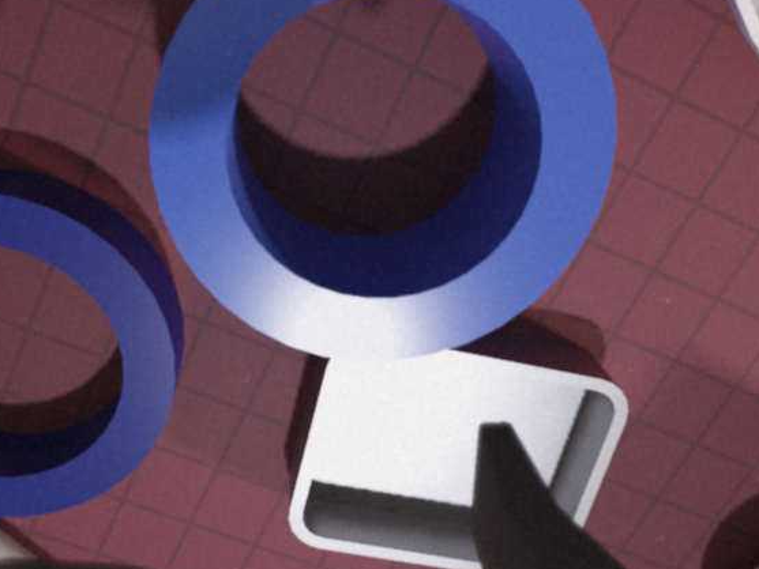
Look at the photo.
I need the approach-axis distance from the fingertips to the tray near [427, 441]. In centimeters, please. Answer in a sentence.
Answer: In the gripper's forward direction, the gap from the tips to the tray near [427, 441] measures 12.8 cm.
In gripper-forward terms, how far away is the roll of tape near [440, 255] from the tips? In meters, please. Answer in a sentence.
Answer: The along-axis distance from the fingertips to the roll of tape near [440, 255] works out to 0.103 m.
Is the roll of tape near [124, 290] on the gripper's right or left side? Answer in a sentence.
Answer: Relative to my fingers, the roll of tape near [124, 290] is on my left.
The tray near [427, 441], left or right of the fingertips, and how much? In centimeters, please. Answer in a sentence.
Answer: The TCP must translate sideways to align with the tray near [427, 441], by 5.9 cm to the right.
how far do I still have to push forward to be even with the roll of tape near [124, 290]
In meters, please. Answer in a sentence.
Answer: To be level with the roll of tape near [124, 290], the gripper must still advance 0.106 m.
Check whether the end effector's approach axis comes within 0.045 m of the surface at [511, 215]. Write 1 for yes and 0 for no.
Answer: 0
